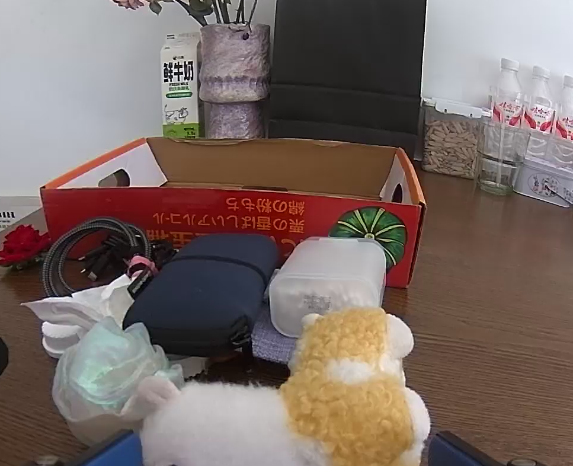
**Question:** please estimate depth for the plush sheep seen at (286,453)
**Answer:** 14.1cm

**Question:** please estimate depth for the spot at (58,58)
**Answer:** 94.5cm

**Question:** please estimate depth for the open red box seen at (233,228)
**Answer:** 34.1cm

**Question:** please estimate depth for the spot at (203,372)
**Answer:** 24.0cm

**Question:** please estimate depth for the spot at (352,375)
**Answer:** 16.3cm

**Question:** please estimate depth for the spot at (384,431)
**Answer:** 14.1cm

**Question:** quick check: the spot at (176,418) or the spot at (565,2) closer to cam?
**Answer:** the spot at (176,418)

**Question:** Estimate depth: the spot at (224,66).
**Answer:** 73.9cm

